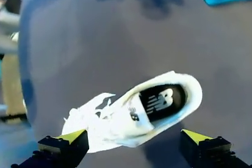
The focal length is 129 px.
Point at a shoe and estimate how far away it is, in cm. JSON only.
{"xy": [113, 122], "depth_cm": 18.2}
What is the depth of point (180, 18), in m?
0.27
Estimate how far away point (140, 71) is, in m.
0.28
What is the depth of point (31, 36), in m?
0.33
